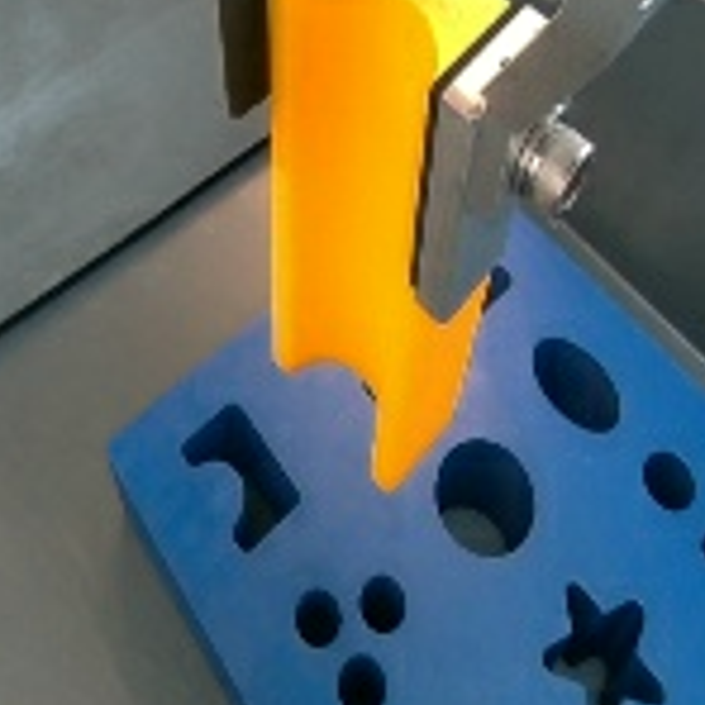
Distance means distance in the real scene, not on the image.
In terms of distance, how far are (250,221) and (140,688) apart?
21.7 cm

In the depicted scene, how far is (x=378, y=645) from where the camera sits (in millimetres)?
297

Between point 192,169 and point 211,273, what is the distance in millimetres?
57

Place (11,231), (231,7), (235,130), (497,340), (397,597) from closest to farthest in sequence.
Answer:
(231,7)
(397,597)
(497,340)
(11,231)
(235,130)

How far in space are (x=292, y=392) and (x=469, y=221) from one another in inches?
9.12

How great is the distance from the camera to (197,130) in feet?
1.510

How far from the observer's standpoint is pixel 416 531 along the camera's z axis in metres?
0.319

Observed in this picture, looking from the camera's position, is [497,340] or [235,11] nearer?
[235,11]

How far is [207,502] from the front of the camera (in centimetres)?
32.1

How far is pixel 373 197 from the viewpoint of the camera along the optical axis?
16.6 centimetres

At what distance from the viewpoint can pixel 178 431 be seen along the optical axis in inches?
13.22

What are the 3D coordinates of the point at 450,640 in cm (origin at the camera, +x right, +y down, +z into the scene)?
(3.8, 8.5, 29.9)

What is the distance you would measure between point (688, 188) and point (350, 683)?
0.270m

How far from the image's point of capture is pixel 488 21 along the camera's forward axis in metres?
0.134

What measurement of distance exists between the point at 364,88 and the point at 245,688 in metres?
0.198

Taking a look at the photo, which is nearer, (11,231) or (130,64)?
(11,231)

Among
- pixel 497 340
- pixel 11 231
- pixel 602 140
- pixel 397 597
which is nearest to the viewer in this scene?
pixel 397 597

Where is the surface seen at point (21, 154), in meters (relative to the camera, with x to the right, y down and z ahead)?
(-0.189, -0.085, 0.411)

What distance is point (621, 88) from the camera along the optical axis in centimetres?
42.1

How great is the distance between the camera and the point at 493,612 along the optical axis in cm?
30.6

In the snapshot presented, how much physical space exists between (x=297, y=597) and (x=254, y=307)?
0.161m

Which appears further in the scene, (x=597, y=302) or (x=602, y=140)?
(x=602, y=140)

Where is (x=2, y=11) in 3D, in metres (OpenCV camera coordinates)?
(-0.200, -0.146, 0.407)
